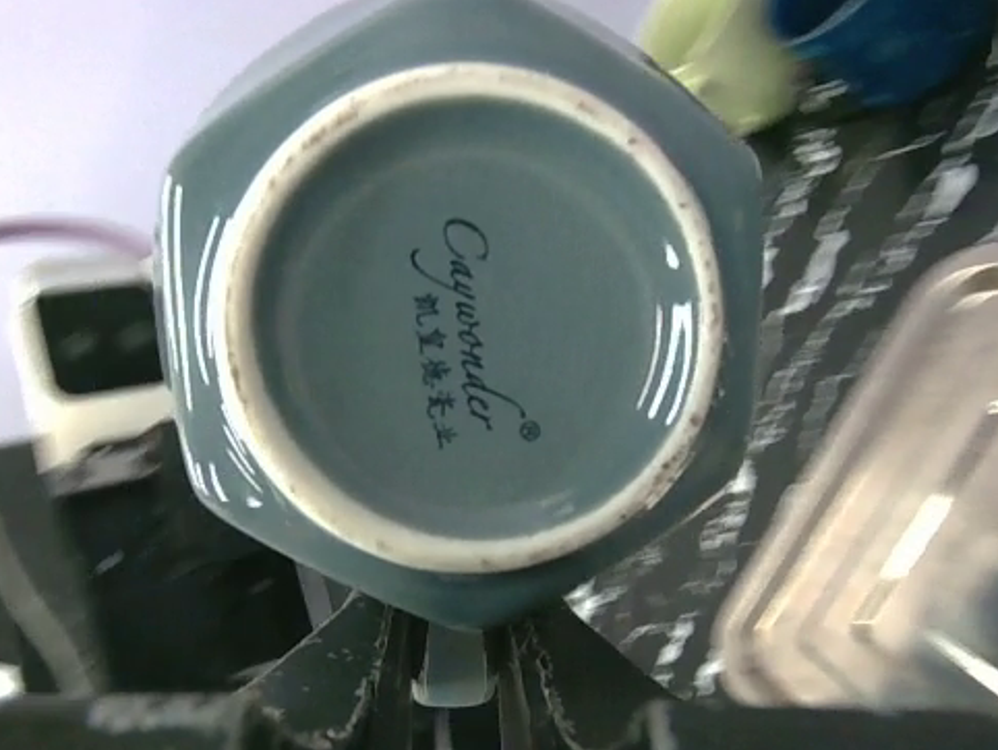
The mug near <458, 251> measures 0.06 meters across.
